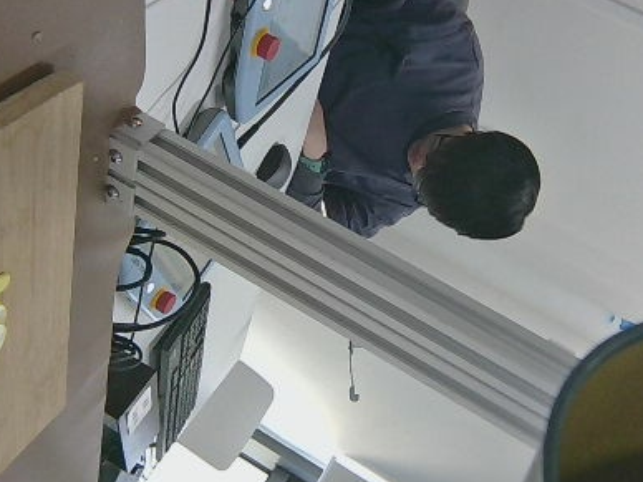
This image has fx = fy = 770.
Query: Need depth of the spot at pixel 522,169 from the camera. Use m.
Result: ~1.366m
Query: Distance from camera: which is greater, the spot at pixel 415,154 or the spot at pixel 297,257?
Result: the spot at pixel 415,154
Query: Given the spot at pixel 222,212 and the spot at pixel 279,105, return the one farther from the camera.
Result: the spot at pixel 279,105
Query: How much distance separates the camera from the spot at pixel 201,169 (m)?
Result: ~0.487m
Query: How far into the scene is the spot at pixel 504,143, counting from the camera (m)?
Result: ~1.386m
